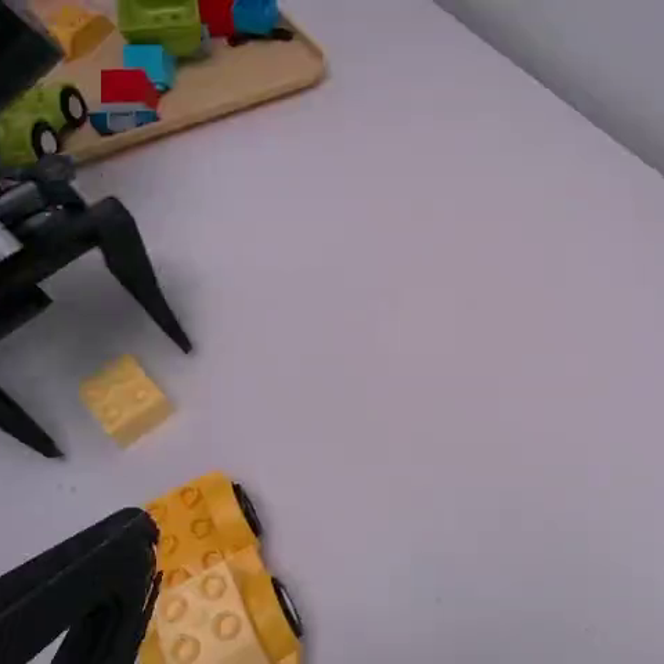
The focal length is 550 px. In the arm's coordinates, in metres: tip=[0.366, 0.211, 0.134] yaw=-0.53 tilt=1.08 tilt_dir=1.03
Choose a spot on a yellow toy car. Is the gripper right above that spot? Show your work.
Yellow toy car: pixel (222, 607)
Where the gripper would land: (408, 650)
Error right in the picture ~ -0.073 m
Error up in the picture ~ 0.010 m
Picture right, in the arm's axes = (cos(yaw), sin(yaw)) = (cos(-0.53), sin(-0.53)) = (0.863, -0.506)
Picture up, in the arm's axes = (-sin(yaw), cos(yaw)) = (0.506, 0.863)
Move = error right * picture right + error up * picture up = -0.073 * (0.863, -0.506) + 0.010 * (0.506, 0.863) = (-0.058, 0.046) m
Target = tip + move = (0.366, 0.211) + (-0.058, 0.046) = (0.308, 0.257) m
Distance to move = sqrt((-0.058)**2 + 0.046**2) = 0.074 m
Lined up (within 0.02 m)? 0.074 >= 0.02, so no
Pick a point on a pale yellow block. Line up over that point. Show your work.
Pale yellow block: pixel (126, 401)
Where the gripper would land: (408, 650)
Error right in the picture ~ -0.147 m
Error up in the picture ~ 0.110 m
Picture right, in the arm's axes = (cos(yaw), sin(yaw)) = (cos(-0.53), sin(-0.53)) = (0.863, -0.506)
Picture up, in the arm's axes = (-sin(yaw), cos(yaw)) = (0.506, 0.863)
Move = error right * picture right + error up * picture up = -0.147 * (0.863, -0.506) + 0.110 * (0.506, 0.863) = (-0.071, 0.169) m
Target = tip + move = (0.366, 0.211) + (-0.071, 0.169) = (0.295, 0.380) m
Distance to move = sqrt((-0.071)**2 + 0.169**2) = 0.183 m
Already lined up (within 0.02 m)? 0.183 >= 0.02, so no
